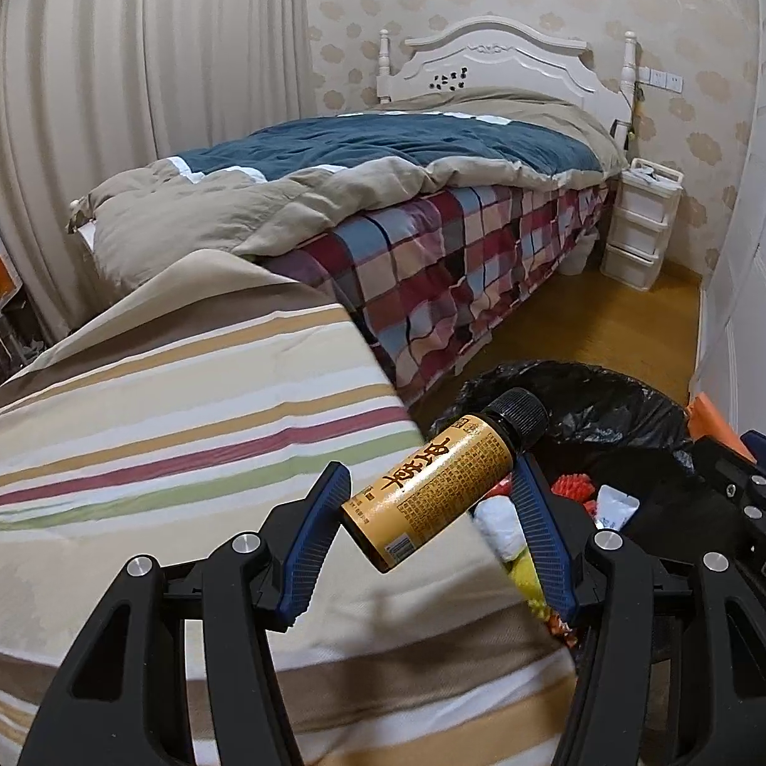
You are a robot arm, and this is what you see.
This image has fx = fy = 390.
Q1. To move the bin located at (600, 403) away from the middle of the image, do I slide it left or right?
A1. Right

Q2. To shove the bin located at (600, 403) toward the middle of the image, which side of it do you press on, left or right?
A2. Right

